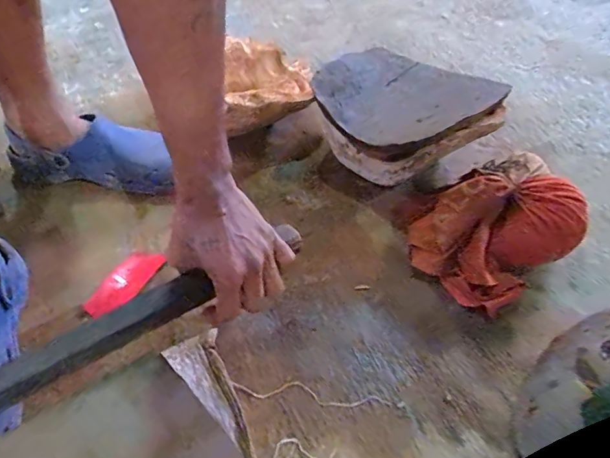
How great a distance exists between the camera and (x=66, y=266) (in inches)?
21.81

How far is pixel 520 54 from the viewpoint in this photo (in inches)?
37.12

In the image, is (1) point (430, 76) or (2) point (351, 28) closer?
(1) point (430, 76)

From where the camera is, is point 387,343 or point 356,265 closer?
point 387,343

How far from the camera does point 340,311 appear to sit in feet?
1.815

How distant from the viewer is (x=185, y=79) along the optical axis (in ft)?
1.079

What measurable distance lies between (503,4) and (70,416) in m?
1.157

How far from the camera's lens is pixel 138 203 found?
62.1cm

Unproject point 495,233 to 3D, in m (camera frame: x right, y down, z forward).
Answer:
(0.239, 0.005, 0.587)

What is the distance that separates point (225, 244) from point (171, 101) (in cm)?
12.9

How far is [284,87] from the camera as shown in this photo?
0.709 meters

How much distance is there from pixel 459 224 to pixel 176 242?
370 mm

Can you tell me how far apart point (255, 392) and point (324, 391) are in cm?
7.5

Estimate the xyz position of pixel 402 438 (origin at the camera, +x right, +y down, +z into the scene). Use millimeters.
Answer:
(100, 215, 469)

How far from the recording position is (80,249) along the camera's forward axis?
1.880 feet

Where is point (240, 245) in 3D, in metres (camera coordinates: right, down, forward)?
(-0.059, 0.015, 0.401)

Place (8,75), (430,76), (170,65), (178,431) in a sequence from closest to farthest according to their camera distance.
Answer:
1. (170,65)
2. (178,431)
3. (8,75)
4. (430,76)

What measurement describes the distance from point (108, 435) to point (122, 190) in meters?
0.375

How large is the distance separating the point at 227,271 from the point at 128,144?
338 mm

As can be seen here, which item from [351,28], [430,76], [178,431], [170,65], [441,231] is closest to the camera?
[170,65]

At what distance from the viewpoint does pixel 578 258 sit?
0.637 metres

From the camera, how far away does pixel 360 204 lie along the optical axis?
0.667 meters

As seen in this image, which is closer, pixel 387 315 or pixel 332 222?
pixel 387 315
